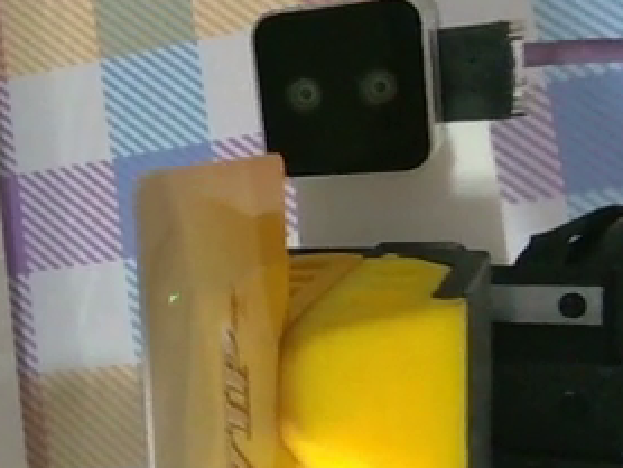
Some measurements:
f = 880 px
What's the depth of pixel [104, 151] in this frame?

About 29.4 in.

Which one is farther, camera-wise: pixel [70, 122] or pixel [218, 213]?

Pixel [70, 122].

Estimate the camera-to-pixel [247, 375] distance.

About 4.6 in.

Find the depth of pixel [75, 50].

About 29.7 in.

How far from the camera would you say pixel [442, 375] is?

About 5.7 in.

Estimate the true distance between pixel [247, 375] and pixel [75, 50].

About 27.3 in.

